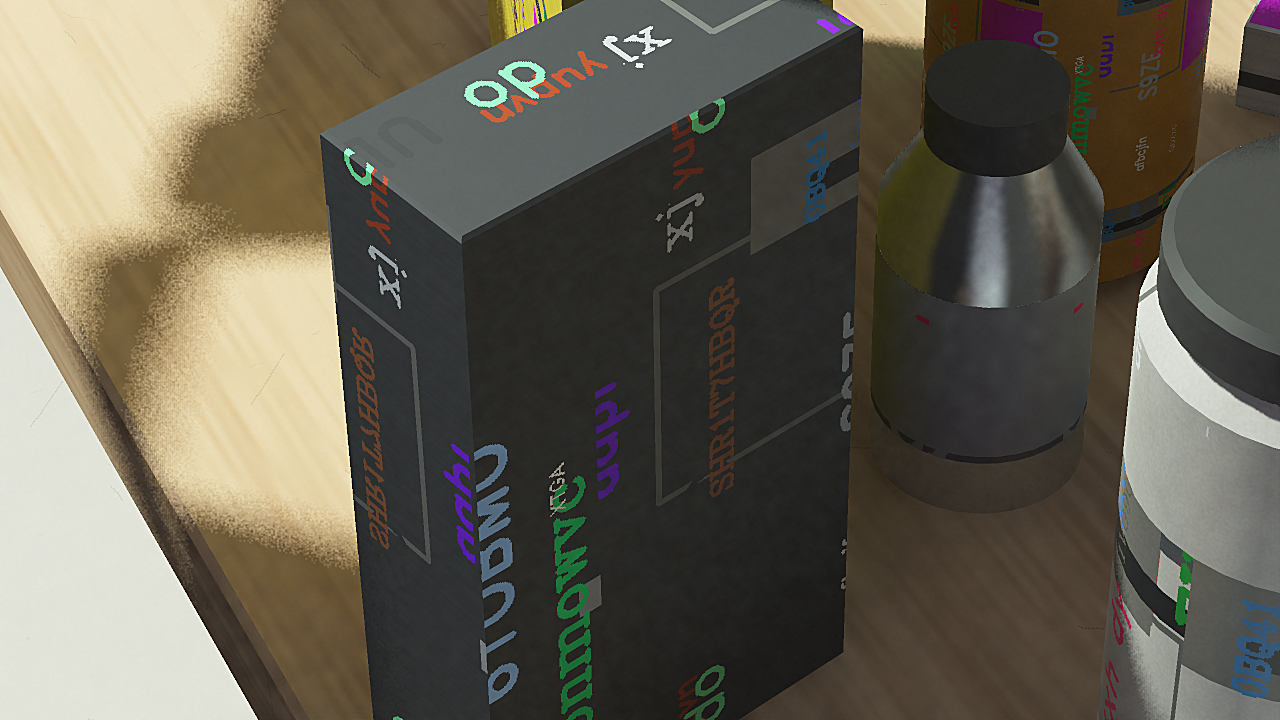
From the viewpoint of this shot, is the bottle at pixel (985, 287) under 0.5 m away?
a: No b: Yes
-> a
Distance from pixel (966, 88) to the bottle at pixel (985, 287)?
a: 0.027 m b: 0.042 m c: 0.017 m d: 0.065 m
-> b
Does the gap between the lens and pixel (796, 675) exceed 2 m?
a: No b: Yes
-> a
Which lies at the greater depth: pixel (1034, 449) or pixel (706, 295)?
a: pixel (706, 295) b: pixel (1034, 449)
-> b
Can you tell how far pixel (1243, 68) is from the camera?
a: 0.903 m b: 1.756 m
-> a
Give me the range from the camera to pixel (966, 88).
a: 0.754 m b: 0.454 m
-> a
